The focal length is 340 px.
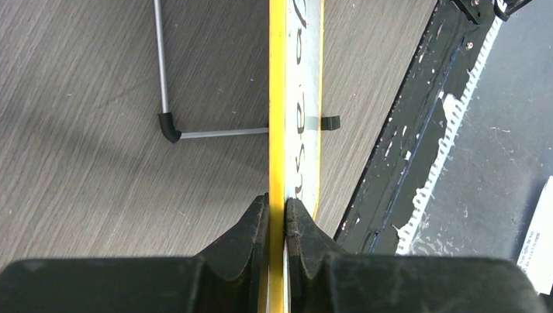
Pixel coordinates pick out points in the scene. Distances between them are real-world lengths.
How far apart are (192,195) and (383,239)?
0.26 m

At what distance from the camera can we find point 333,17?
0.35 m

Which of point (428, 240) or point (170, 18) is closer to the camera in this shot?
point (170, 18)

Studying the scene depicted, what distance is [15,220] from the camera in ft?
0.78

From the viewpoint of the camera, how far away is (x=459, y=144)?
477 millimetres

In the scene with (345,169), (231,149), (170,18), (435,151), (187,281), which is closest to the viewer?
(187,281)

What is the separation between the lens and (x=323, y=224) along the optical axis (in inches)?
14.82

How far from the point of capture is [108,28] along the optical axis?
0.824 feet

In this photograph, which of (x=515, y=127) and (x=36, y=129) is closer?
(x=36, y=129)

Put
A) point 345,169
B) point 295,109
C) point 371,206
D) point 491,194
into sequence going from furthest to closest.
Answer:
point 491,194 > point 371,206 > point 345,169 > point 295,109

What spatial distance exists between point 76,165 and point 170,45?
11.8 cm

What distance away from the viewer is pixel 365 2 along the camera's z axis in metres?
0.36

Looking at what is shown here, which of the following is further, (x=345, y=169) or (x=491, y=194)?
(x=491, y=194)

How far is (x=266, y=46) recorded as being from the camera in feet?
1.03

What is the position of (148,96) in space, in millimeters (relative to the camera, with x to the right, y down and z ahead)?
(-103, -48, 271)

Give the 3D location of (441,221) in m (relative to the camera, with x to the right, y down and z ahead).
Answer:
(0.240, 0.095, 0.479)

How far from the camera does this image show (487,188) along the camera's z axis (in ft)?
1.74

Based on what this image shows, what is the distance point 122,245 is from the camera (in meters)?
0.28

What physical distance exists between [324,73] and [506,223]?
0.47 meters

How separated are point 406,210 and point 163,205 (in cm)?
30.8

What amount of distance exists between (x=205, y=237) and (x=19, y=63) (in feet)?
0.64

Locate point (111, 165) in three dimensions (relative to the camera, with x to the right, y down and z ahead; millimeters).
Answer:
(-130, 7, 264)

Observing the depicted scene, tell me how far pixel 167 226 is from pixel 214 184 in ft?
0.18
